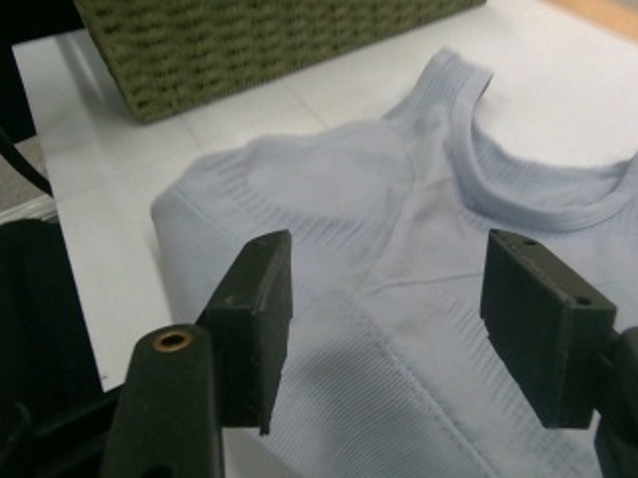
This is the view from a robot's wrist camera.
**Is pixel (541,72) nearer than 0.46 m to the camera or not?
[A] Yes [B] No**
[A]

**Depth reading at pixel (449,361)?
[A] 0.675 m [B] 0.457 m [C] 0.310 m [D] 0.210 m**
[D]

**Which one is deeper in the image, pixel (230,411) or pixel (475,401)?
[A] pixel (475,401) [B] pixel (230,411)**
[A]

